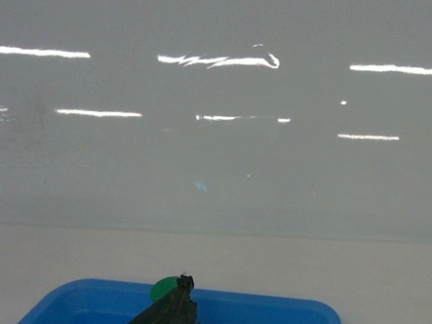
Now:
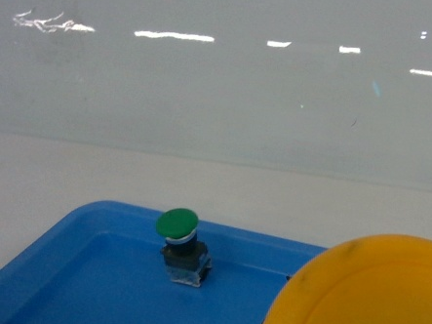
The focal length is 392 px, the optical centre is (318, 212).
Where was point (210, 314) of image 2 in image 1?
out of view
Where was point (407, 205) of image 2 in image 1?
[367, 255]
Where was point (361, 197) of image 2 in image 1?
[326, 252]
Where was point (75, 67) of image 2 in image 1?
[35, 153]
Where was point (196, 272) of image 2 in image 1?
out of view
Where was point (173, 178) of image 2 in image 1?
[144, 251]
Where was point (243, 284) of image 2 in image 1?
out of view
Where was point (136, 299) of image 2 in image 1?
out of view
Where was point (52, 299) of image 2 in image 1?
out of view
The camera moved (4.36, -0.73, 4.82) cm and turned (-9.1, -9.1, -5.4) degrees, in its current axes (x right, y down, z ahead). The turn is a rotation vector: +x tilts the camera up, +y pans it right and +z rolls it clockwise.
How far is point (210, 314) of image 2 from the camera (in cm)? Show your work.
Same point in image 1: out of view, so can't triangulate
Depth ~ 36.4 cm
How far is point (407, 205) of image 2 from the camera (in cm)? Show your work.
Same point in image 1: (367, 255)
Lens distortion: small
Without the rotation = (367, 255) rotated by (9.1, 9.1, 5.4) degrees = (430, 200)
Shift in x = 430 - 407 = 23 px
Pixels from centre = 430 - 318 = 112 px
Depth = (focal length * move right - pixels from centre * move ahead) / shift = (392 * 4.36 - 112 * 4.82) / 23 = (1709.12 - 539.84) / 23 = 1169.28 / 23 = 50.8 cm
